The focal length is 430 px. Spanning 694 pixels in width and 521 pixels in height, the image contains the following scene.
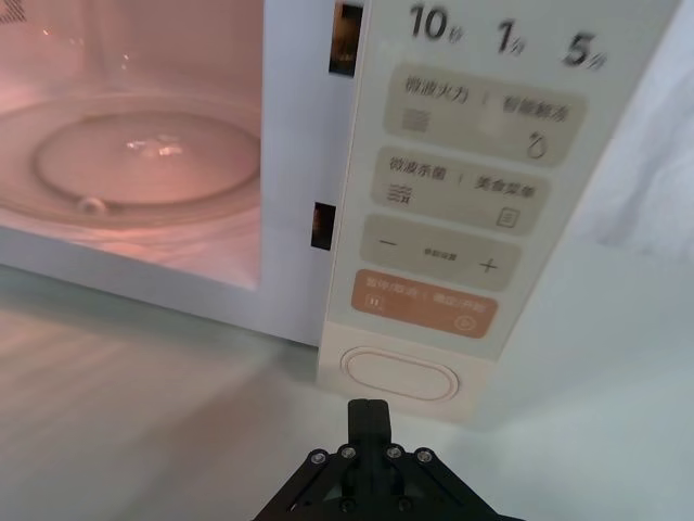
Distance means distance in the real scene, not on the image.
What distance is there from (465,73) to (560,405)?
21.7 cm

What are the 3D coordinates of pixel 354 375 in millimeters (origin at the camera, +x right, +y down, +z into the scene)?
(4, 56, 216)

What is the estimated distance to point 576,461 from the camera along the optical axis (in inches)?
9.11

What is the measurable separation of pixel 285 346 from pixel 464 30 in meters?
0.199

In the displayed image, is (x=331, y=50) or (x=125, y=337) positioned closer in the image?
(x=331, y=50)

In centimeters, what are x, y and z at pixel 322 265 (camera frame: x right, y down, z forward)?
(-1.0, 0.1, 18.9)

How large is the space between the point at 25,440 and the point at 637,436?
32.7cm

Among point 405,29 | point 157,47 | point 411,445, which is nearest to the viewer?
point 405,29

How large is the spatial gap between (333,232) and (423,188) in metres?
0.042

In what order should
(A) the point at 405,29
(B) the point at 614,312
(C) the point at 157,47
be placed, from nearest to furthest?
(A) the point at 405,29 → (B) the point at 614,312 → (C) the point at 157,47

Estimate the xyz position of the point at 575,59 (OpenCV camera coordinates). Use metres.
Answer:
(0.065, -0.058, 0.121)

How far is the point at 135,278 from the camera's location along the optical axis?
247mm

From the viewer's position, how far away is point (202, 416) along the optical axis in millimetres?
221

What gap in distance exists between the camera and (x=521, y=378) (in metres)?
0.272

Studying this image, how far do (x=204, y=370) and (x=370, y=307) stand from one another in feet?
0.377

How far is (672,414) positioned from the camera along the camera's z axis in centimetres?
26.7

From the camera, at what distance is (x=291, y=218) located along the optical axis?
0.570ft

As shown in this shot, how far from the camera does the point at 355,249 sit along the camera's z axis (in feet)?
0.568

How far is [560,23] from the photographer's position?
0.117 metres

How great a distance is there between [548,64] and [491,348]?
11.5cm

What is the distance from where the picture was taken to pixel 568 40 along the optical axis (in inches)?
4.67

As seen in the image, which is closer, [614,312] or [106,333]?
[106,333]

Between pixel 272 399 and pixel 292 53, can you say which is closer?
pixel 292 53
